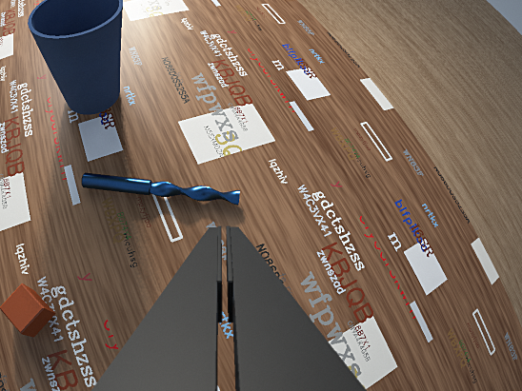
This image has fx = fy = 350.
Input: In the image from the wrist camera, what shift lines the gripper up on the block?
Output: Move 13 cm to the left and 8 cm down to align with the block.
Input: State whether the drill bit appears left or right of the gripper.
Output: Left, that's it.
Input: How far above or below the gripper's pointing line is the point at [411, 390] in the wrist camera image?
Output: Target offset 16 cm down.
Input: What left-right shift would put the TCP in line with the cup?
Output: Approximately 10 cm to the left.
